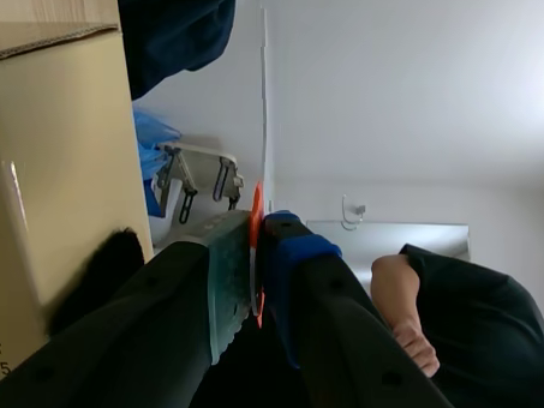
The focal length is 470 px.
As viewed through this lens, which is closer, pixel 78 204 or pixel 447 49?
pixel 78 204

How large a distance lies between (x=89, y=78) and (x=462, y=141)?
1911 millimetres

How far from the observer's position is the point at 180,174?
2.240 m

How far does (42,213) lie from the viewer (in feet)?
0.497

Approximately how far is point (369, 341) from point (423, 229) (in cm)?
246.1

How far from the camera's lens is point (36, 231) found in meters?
0.149

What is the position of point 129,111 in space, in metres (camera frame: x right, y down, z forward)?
(-0.064, -0.042, 0.216)

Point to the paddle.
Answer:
(257,208)

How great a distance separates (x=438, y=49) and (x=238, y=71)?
645 mm

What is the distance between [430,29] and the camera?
4.241ft

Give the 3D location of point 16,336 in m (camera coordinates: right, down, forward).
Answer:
(-0.084, 0.044, 0.158)

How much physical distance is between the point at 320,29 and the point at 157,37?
0.892m

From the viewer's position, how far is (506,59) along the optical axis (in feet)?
4.503

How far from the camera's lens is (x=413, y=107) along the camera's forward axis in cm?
168.6

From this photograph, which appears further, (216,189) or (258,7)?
(216,189)

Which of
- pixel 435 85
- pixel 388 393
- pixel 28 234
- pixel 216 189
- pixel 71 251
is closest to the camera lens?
pixel 388 393

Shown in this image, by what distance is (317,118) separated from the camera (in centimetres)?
184.0

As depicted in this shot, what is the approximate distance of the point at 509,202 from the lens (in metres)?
2.289
